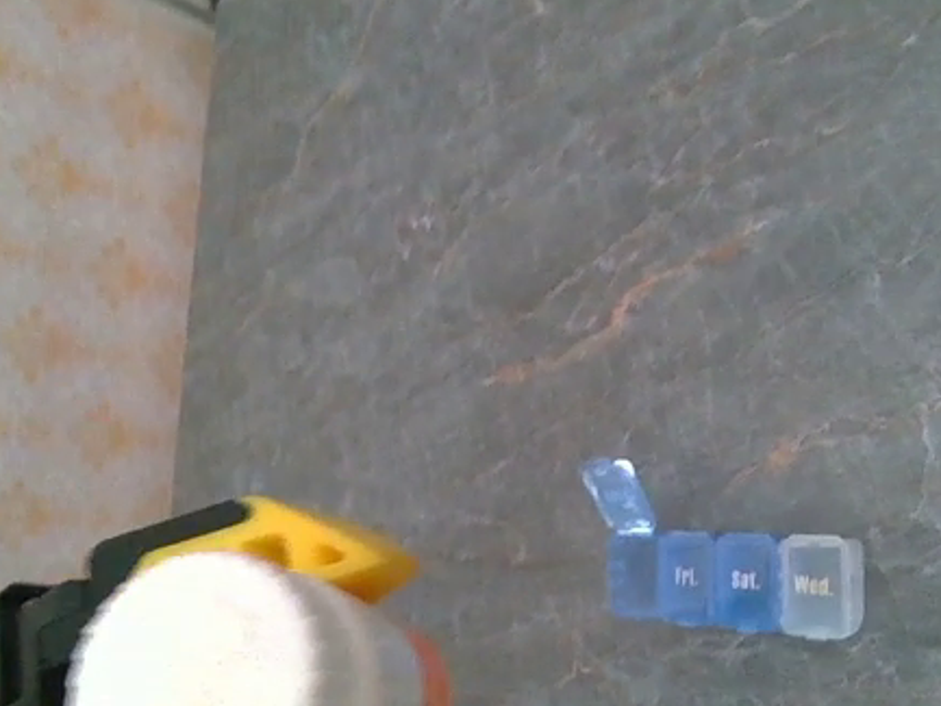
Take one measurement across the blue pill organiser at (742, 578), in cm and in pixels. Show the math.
True span: about 11.3 cm
Edges: (612, 537), (862, 568)
Span in pixels = sqrt((862 - 612)^2 + (568 - 537)^2) = 252 px
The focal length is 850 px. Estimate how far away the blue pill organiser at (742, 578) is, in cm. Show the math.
Depth = focal length * true span / span in pixels = 850 * 11.3 / 252 = 38.1 cm
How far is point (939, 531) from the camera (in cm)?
32.5
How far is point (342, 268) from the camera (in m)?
0.580
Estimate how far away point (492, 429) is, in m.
0.481
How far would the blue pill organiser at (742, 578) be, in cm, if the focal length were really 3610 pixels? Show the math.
Depth = focal length * true span / span in pixels = 3610 * 11.3 / 252 = 161.9 cm
